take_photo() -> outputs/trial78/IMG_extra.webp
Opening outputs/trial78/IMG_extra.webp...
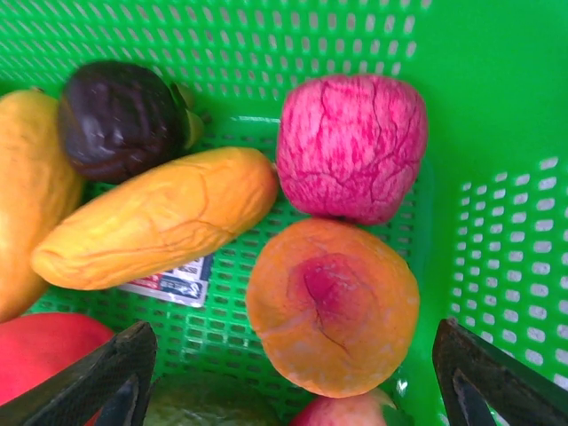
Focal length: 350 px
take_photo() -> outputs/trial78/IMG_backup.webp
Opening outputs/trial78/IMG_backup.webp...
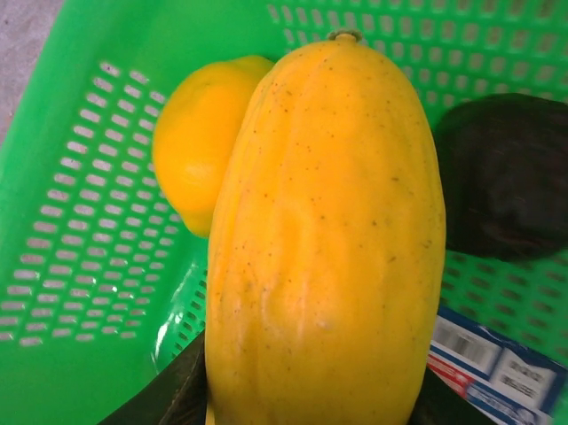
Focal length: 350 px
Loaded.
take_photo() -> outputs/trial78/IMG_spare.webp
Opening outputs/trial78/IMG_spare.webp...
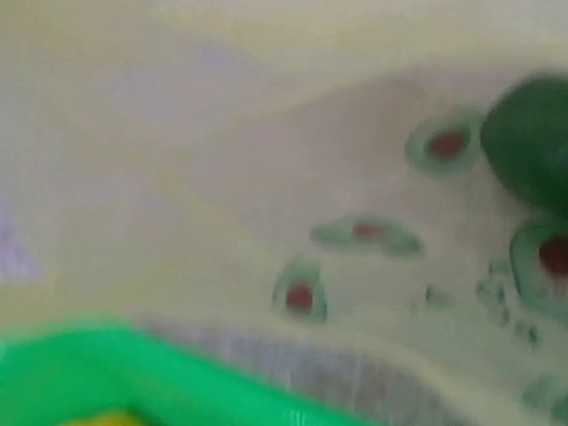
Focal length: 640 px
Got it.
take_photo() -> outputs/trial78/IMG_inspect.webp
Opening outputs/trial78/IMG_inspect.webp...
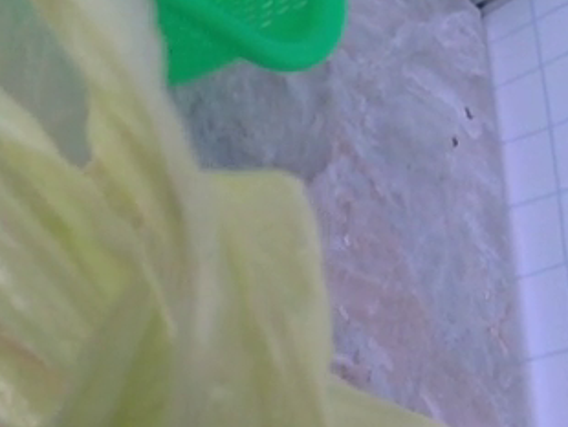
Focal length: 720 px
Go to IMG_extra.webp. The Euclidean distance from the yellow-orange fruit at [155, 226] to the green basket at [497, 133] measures fifteen centimetres.
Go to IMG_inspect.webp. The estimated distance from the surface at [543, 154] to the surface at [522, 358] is twenty-one centimetres.
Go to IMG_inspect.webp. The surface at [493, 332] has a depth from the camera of fifty-eight centimetres.
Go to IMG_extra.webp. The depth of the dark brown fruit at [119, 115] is sixteen centimetres.
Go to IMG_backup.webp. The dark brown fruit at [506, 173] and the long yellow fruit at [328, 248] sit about eight centimetres from each other.
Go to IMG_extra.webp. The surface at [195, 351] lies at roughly nineteen centimetres from the camera.
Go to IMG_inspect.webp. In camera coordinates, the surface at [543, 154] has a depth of seventy-one centimetres.
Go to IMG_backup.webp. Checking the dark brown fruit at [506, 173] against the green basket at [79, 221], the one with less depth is the dark brown fruit.
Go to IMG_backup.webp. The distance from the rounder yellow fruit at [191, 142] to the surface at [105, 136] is four centimetres.
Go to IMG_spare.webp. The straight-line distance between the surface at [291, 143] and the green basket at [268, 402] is twenty centimetres.
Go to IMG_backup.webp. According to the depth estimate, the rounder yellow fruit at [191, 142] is fourteen centimetres from the camera.
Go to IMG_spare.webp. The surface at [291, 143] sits thirty-nine centimetres from the camera.
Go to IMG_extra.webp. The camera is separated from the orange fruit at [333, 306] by twelve centimetres.
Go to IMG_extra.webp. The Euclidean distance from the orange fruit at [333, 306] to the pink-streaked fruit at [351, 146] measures six centimetres.
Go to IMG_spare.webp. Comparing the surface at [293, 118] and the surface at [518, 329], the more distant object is the surface at [293, 118].
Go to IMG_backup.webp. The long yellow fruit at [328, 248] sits six centimetres from the camera.
